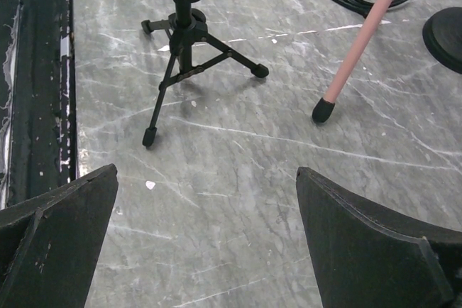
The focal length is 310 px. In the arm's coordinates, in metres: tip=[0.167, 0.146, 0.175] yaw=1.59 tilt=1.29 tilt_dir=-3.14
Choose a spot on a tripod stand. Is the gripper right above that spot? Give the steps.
Tripod stand: at (187, 22)
Spot straight below the gripper: (200, 225)
Offset right in the image ≈ -0.018 m
Offset up in the image ≈ 0.162 m
Image right, in the arm's axes = (cos(yaw), sin(yaw)) = (cos(1.59), sin(1.59)) = (-0.019, 1.000)
Image up, in the arm's axes = (-sin(yaw), cos(yaw)) = (-1.000, -0.019)
Move = offset right × image right + offset up × image up = -0.018 × (-0.019, 1.000) + 0.162 × (-1.000, -0.019) = (-0.162, -0.021) m
New position = tip + move = (0.167, 0.146) + (-0.162, -0.021) = (0.005, 0.125) m
Length of the move = √((-0.162)² + (-0.021)²) = 0.163 m
Lined up (within 0.02 m)? 0.163 ≥ 0.02, so no
